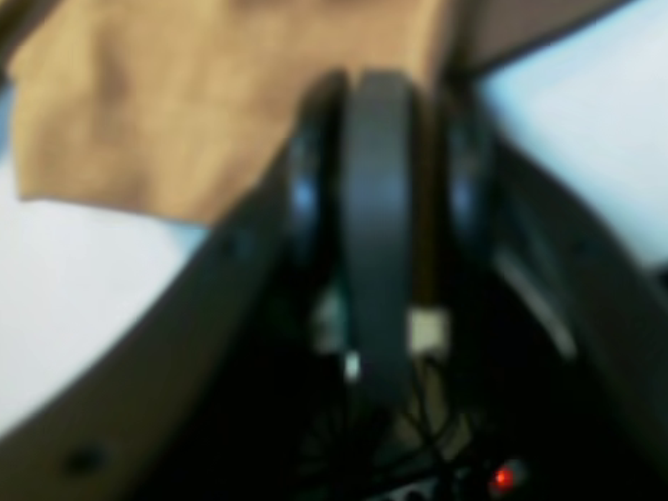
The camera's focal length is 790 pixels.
Less than 40 cm from the camera: is that where the spot at pixel 127,251 is?
=> yes
depth from camera for the spot at pixel 456,33
Report lengths in cm.
=> 11.8 cm
Depth ordering question: the spot at pixel 489,63 in front of the spot at pixel 629,389 relative to the camera?
=> no
I'm trying to figure out if the spot at pixel 617,330 or the spot at pixel 43,141 is closer to the camera. Which?
=> the spot at pixel 617,330
I need to know if the spot at pixel 658,412 is closer than 10 cm to the camera.
=> yes
